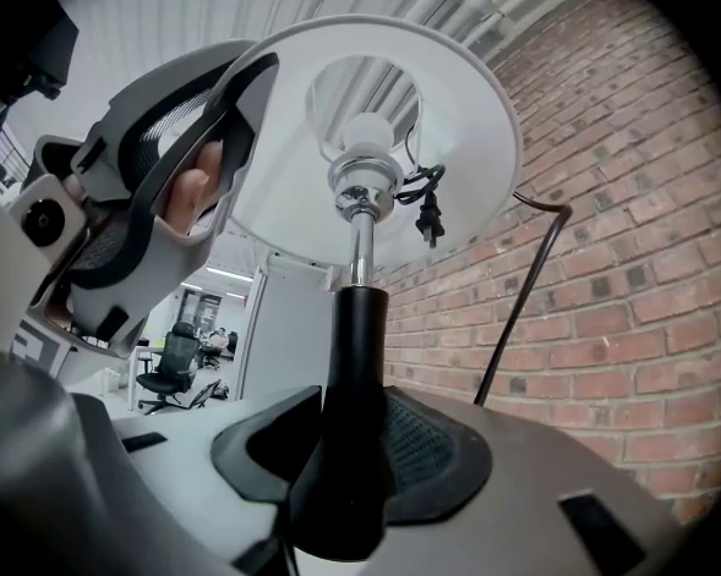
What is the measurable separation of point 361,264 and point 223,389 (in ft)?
12.79

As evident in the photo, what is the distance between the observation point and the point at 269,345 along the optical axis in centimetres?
77.3

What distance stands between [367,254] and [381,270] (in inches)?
36.57

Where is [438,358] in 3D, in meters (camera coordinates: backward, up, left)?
(-0.532, -0.219, -0.246)

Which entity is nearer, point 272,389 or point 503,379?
point 503,379

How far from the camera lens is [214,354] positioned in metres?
4.43

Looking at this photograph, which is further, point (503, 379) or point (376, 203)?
point (503, 379)

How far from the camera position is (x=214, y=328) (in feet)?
15.19

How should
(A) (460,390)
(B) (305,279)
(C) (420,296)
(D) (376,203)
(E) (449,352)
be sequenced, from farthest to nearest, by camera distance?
(B) (305,279)
(C) (420,296)
(E) (449,352)
(A) (460,390)
(D) (376,203)

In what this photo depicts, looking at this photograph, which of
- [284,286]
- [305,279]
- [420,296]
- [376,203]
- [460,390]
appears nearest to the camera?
[376,203]

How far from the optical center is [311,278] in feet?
5.81

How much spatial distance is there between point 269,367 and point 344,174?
0.87m

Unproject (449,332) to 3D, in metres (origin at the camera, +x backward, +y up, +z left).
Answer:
(-0.528, -0.133, -0.274)

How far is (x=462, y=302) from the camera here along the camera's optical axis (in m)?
0.52

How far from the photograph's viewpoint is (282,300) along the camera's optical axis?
0.85 meters

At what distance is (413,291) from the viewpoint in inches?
29.07

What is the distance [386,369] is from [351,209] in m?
0.76

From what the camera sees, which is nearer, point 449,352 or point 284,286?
point 449,352

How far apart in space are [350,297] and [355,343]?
2.4 centimetres

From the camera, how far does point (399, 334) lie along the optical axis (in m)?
0.74

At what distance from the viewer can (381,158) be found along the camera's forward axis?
4.35 inches

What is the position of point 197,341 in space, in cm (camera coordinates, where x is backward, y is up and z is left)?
(-182.6, -67.5, 208.3)

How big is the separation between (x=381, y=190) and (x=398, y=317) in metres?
0.71
